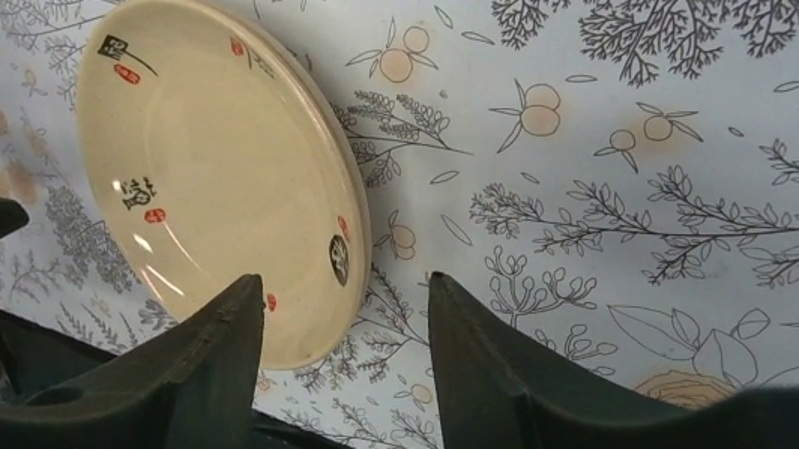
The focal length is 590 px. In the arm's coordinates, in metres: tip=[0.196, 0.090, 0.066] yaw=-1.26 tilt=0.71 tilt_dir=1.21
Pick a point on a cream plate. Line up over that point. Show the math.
Cream plate: pixel (221, 170)
Where the gripper would land: (447, 203)
Offset right in the picture: about -0.100 m
Offset up in the picture: about -0.009 m (measured parallel to the ground, though from here the point appears above the landing spot)
Picture right, in the arm's axes = (cos(yaw), sin(yaw)) = (cos(-1.26), sin(-1.26)) = (0.306, -0.952)
Picture up, in the arm's axes = (-sin(yaw), cos(yaw)) = (0.952, 0.306)
Move = offset right * picture right + offset up * picture up = -0.100 * (0.306, -0.952) + (-0.009) * (0.952, 0.306) = (-0.039, 0.092) m
New position = tip + move = (0.196, 0.090) + (-0.039, 0.092) = (0.157, 0.182) m
Distance to move = sqrt((-0.039)^2 + 0.092^2) = 0.100 m
Already lined up (within 0.02 m)? 0.100 >= 0.02, so no
